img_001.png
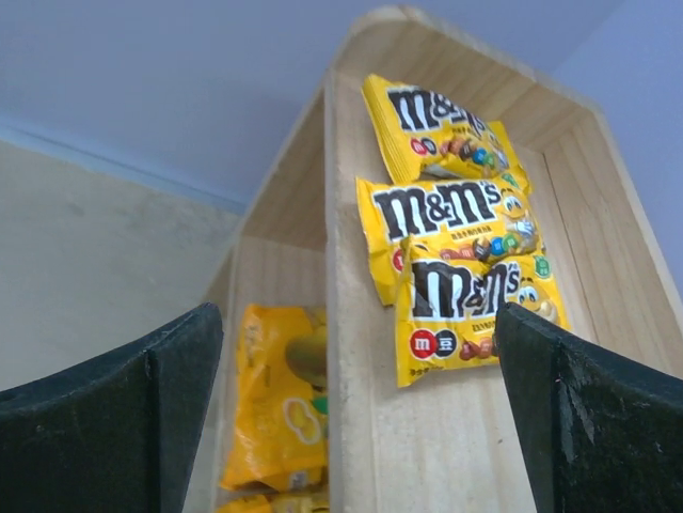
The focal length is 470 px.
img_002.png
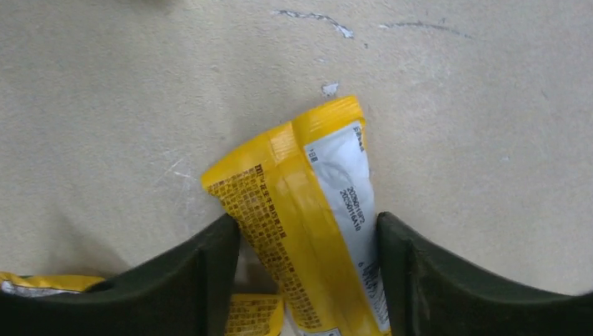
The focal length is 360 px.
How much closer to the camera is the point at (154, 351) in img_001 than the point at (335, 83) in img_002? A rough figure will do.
36 millimeters.
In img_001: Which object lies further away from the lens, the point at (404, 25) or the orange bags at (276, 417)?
The orange bags at (276, 417).
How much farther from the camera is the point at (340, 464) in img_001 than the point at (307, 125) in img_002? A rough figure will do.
62 millimeters.
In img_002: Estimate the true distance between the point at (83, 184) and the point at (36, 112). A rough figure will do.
31 millimeters.
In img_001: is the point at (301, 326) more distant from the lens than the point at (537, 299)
Yes.
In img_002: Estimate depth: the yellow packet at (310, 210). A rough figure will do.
123 millimeters.
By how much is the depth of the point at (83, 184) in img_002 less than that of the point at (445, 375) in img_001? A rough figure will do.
73 millimeters.
